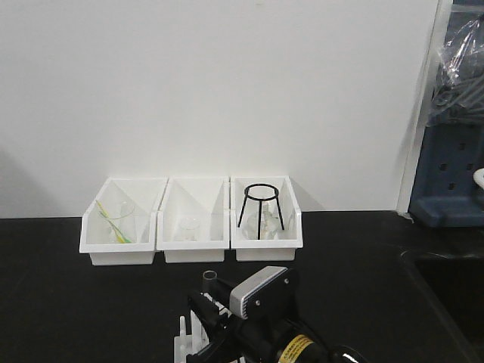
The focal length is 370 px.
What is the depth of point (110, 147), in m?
0.94
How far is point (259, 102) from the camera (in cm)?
90.3
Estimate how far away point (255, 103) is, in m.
0.91
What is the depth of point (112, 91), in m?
0.88
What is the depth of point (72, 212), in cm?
101.2
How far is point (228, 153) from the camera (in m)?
0.96
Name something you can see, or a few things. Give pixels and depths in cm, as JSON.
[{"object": "tall clear test tube", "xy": [210, 281], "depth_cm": 47.2}, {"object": "blue-grey pegboard drying rack", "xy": [445, 194], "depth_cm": 99.6}, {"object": "glass conical flask", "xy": [269, 228], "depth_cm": 91.0}, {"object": "glass beaker with yellow rod", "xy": [121, 215], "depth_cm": 98.5}, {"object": "plastic bag of pegs", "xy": [458, 88], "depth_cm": 82.1}, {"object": "black wire tripod stand", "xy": [275, 197], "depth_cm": 98.8}]
